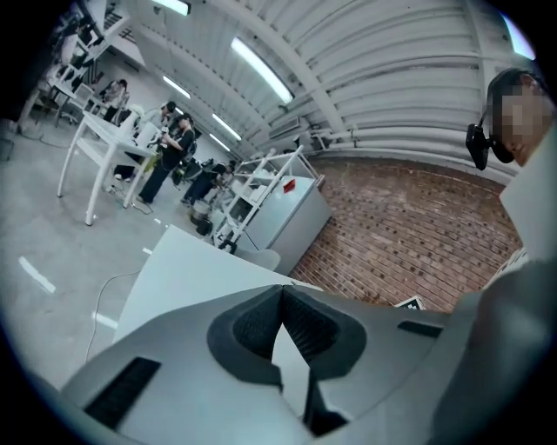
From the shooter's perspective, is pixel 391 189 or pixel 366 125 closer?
pixel 391 189

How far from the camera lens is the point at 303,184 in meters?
1.252

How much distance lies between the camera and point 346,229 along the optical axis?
1374mm

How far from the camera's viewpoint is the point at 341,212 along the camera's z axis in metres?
1.526

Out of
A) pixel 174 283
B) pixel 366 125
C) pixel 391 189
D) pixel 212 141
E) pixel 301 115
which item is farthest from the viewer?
pixel 212 141

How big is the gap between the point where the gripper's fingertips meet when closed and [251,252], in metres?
1.061

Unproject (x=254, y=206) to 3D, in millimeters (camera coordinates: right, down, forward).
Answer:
(-314, -173, 1573)

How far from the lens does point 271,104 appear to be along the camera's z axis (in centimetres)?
221.6

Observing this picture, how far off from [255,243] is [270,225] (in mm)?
240

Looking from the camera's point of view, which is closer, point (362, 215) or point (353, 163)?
point (362, 215)

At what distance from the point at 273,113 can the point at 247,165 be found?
162.1cm

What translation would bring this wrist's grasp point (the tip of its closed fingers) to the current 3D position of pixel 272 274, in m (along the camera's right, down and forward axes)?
(-0.052, 0.256, 0.612)

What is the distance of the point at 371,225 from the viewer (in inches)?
47.43

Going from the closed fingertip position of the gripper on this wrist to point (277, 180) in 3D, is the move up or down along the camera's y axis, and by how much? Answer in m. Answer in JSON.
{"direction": "up", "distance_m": 0.551}

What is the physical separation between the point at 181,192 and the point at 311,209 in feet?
12.765

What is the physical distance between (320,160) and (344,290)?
2232 mm

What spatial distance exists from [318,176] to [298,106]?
143.3 cm

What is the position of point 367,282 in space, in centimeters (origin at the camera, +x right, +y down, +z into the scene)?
(77.4, 55.5, 97.8)

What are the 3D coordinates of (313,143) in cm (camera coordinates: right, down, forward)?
(61.6, -142.6, 219.4)

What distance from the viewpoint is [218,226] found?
2259 millimetres

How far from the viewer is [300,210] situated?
124.1cm

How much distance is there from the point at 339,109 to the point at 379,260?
2147mm

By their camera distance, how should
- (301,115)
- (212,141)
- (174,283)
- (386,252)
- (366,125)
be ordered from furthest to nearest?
1. (212,141)
2. (301,115)
3. (366,125)
4. (386,252)
5. (174,283)

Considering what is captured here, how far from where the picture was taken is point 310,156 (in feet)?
8.757

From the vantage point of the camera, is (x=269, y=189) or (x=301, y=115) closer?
(x=269, y=189)

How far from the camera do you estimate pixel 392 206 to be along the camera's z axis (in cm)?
112.4

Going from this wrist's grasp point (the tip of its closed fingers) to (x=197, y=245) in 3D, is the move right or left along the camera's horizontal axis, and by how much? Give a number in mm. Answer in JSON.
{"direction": "left", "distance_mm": 332}
